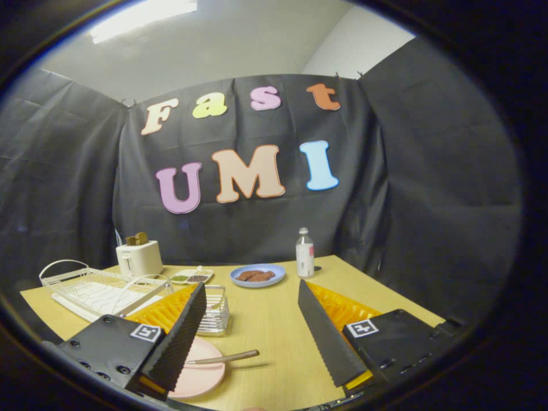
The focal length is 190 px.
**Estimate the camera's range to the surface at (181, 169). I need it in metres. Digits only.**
0.962

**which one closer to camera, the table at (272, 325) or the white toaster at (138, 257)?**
table

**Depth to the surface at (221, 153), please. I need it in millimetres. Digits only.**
970

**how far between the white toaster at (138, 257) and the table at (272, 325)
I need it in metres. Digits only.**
0.523

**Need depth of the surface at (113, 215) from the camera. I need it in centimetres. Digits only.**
84.2

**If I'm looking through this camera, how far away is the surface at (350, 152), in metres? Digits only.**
0.920

